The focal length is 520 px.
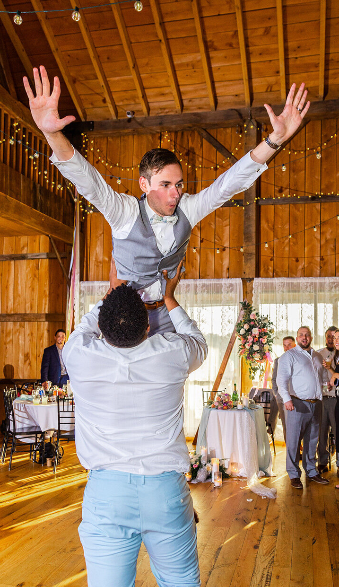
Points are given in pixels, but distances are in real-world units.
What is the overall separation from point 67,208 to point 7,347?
112 inches

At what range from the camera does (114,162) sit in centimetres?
1014

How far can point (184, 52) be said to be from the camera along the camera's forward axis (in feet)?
29.0

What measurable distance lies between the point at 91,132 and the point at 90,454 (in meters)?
8.90

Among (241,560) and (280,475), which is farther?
(280,475)

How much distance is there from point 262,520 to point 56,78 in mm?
4200

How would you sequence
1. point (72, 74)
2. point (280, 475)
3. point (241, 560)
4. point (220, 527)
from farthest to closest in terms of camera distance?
point (72, 74) → point (280, 475) → point (220, 527) → point (241, 560)

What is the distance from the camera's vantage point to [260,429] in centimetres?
641

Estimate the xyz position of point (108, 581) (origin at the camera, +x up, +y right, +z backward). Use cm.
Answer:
(-102, -21, -180)

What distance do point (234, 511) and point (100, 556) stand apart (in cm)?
347

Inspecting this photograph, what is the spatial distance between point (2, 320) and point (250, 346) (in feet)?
16.8

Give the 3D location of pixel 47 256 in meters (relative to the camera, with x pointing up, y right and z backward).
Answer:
(0.67, -2.25, -9.60)

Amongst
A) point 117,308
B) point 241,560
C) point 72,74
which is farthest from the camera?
point 72,74

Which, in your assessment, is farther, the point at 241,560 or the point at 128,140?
the point at 128,140

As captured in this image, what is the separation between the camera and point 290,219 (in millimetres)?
9220

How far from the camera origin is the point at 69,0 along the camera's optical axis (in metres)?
8.28

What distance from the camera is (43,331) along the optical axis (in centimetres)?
947

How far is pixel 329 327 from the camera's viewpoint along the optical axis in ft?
26.9

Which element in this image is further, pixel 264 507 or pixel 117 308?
pixel 264 507

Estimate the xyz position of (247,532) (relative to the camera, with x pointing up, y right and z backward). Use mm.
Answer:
(-2038, 669, -4353)

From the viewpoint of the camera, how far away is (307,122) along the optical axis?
9323 millimetres

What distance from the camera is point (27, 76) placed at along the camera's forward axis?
33.0 ft

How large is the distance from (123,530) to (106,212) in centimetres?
118
